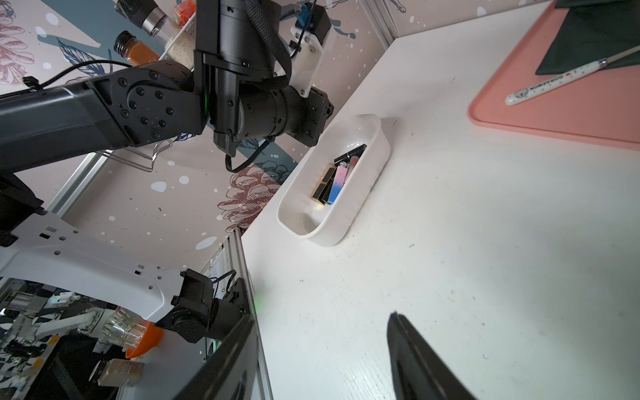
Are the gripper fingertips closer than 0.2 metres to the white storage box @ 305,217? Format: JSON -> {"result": false}
